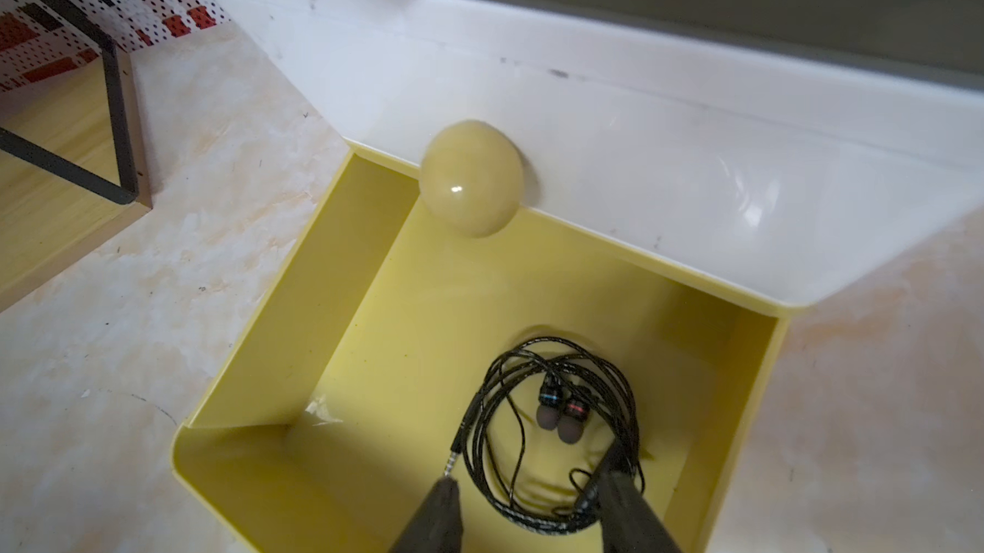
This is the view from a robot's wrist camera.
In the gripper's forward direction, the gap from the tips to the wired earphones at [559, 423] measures 6.3 cm.
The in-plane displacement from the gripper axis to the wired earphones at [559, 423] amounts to 1.4 cm to the right and 3.5 cm down.
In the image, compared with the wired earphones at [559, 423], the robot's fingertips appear lower.
